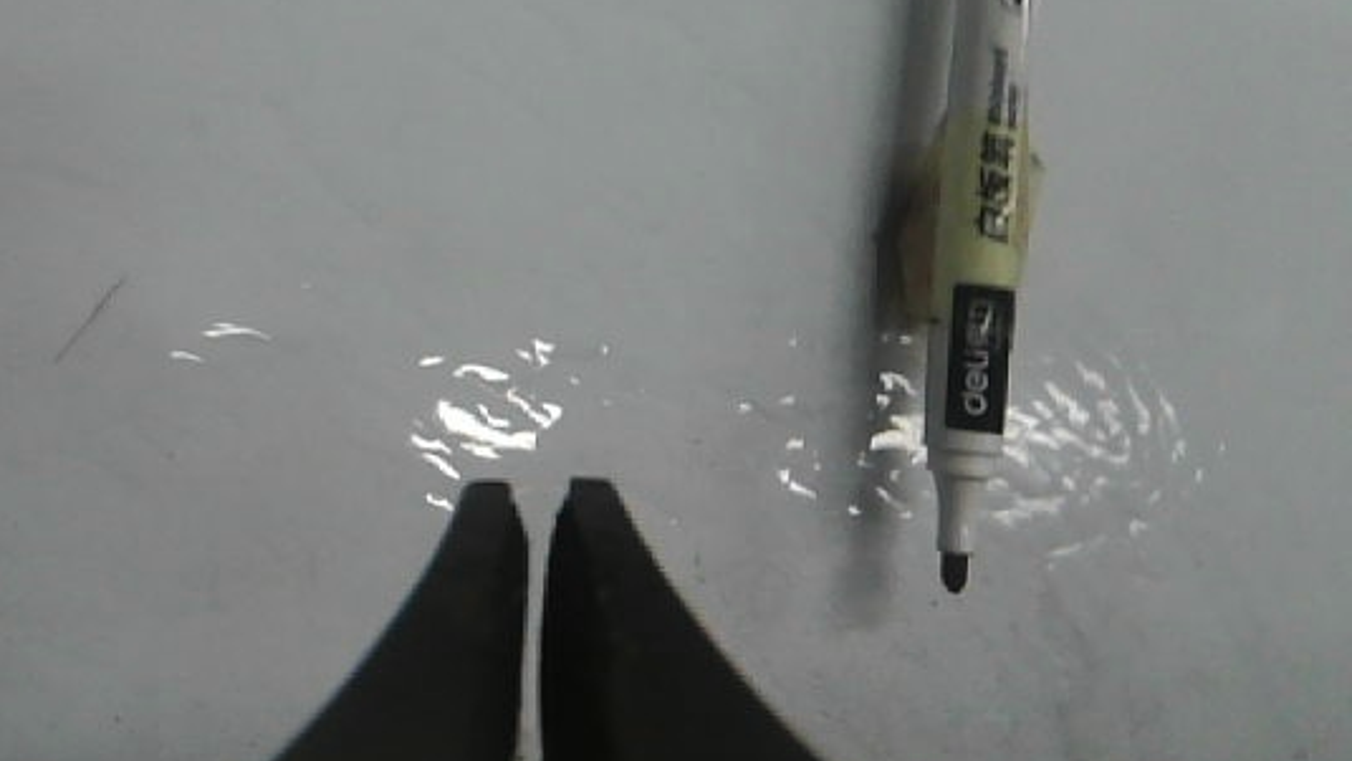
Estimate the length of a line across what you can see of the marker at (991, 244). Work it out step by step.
Actual size ≈ 1.6 cm
Edges: (937, 241), (1025, 247)
Size in the image = sqrt((1025 - 937)^2 + (247 - 241)^2) = 88 px
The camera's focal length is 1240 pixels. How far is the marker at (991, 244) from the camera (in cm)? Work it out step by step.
Depth = focal length * actual size / size in the image = 1240 * 1.6 / 88 = 22.5 cm
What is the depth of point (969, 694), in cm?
25.7
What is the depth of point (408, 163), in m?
0.229
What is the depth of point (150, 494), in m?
0.211
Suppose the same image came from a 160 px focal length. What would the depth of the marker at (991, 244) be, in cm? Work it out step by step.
Depth = focal length * actual size / size in the image = 160 * 1.6 / 88 = 2.9 cm
